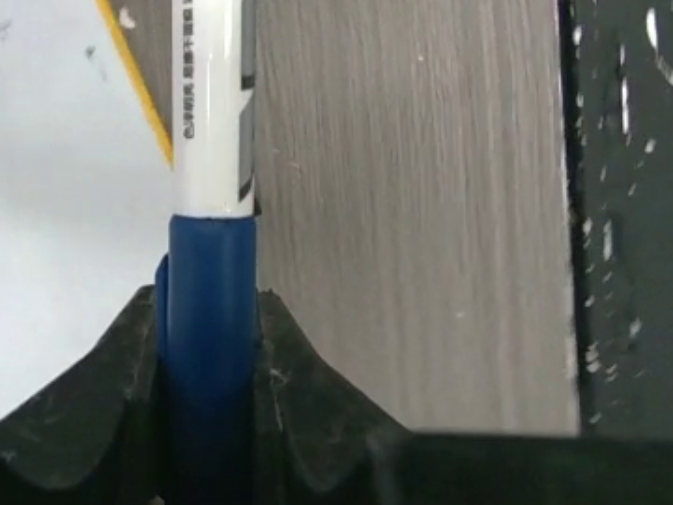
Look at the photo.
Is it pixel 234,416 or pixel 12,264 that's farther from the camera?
pixel 12,264
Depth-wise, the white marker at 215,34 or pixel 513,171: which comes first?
white marker at 215,34
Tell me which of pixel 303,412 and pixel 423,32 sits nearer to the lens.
pixel 303,412
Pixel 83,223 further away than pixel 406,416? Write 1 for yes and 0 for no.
0
